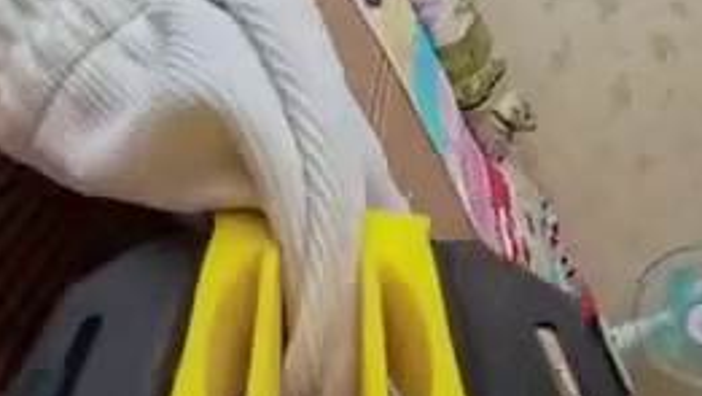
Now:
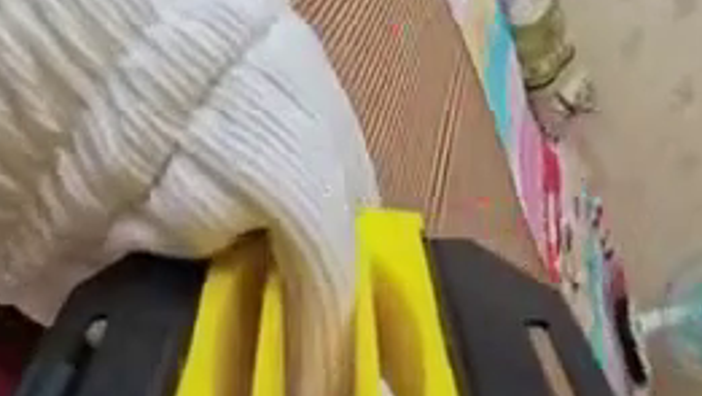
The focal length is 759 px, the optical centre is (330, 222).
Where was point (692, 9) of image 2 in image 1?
[614, 9]
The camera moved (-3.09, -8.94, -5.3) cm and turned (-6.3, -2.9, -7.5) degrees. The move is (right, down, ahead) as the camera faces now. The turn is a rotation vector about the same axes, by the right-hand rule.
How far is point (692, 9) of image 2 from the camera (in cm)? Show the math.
In image 1: (614, 9)
Lens distortion: too large to triangulate
Depth by eye ≈ 178.6 cm
